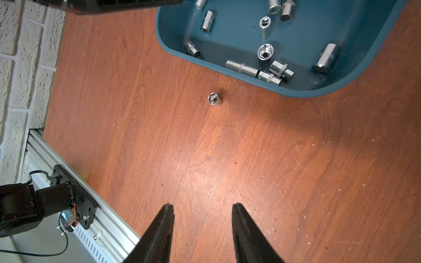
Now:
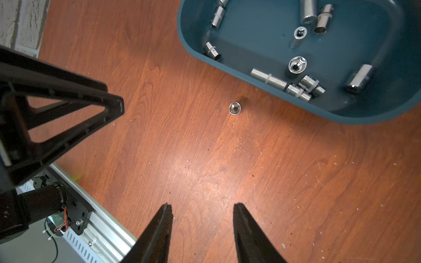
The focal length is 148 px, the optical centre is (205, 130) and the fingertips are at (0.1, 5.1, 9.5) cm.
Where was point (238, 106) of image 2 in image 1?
[216, 96]
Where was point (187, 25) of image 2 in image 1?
[165, 29]
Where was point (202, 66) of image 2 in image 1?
[186, 64]
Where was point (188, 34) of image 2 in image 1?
[167, 36]
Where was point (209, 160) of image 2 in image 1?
[195, 151]
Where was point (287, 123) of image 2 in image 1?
[263, 109]
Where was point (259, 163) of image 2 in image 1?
[240, 150]
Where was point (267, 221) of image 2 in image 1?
[251, 207]
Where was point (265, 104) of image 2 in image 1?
[242, 93]
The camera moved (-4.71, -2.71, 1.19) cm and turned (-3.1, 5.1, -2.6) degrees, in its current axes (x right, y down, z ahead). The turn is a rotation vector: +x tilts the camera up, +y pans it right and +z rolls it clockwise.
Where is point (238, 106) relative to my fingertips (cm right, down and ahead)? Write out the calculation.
Match in image 1: (216, 96)
Lens distortion: small
With the camera's turn undone = (216, 96) rotated by (3.1, -5.1, 2.6) degrees = (205, 88)
Parallax in x = 205 - 238 = -33 px
Pixels from centre = 205 - 205 = 0 px
Depth = (focal length · move right - pixels from centre · move ahead) / parallax = (148 · (-4.71) - 0 · 1.19) / (-33) = (-697.08 - 0) / (-33) = -697.08 / (-33) = 21.1 cm
Right of the camera ≈ 4.8 cm
Down from the camera ≈ -3.2 cm
From the fingertips = (right, down, depth) - fingertips = (4.8, -3.2, 21.1) - (0.1, 5.1, 9.5) = (4.7, -8.3, 11.6) cm
Between the fingers? no
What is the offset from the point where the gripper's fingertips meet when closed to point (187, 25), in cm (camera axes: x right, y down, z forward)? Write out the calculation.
Match in image 1: (165, 29)
Lens distortion: small
With the camera's turn undone = (165, 29) rotated by (3.1, -5.1, 2.6) degrees = (154, 12)
Parallax in x = 154 - 187 = -33 px
Pixels from centre = 154 - 205 = -51 px
Depth = (focal length · move right - pixels from centre · move ahead) / parallax = (148 · (-4.71) - (-51) · 1.19) / (-33) = (-697.08 - (-60.69)) / (-33) = -636.39 / (-33) = 19.3 cm
Right of the camera ≈ -2.3 cm
Down from the camera ≈ -12.7 cm
From the fingertips = (right, down, depth) - fingertips = (-2.3, -12.7, 19.3) - (0.1, 5.1, 9.5) = (-2.4, -17.8, 9.8) cm
Between the fingers? no
